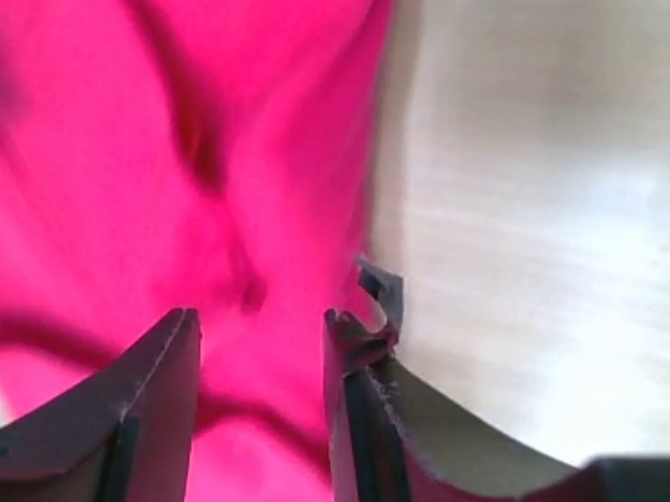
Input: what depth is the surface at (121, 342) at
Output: Approx. 26.4 centimeters
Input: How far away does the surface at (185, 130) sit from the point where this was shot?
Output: Approx. 18.6 centimeters
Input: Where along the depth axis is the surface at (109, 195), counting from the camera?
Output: Approx. 21.7 centimeters
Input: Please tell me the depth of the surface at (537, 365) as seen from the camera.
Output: Approx. 20.4 centimeters
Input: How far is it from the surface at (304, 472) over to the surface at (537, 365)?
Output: Approx. 8.9 centimeters
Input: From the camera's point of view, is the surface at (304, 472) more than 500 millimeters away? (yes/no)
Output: No
